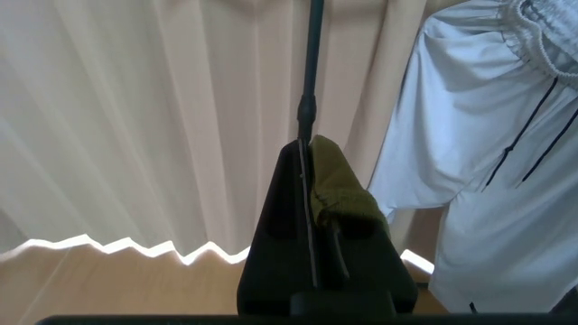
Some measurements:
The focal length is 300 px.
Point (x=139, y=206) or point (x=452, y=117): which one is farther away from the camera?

Point (x=139, y=206).

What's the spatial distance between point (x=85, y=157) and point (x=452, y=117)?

39.0 in.

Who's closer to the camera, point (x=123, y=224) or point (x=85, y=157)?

Point (x=85, y=157).

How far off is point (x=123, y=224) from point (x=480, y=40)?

48.1 in.

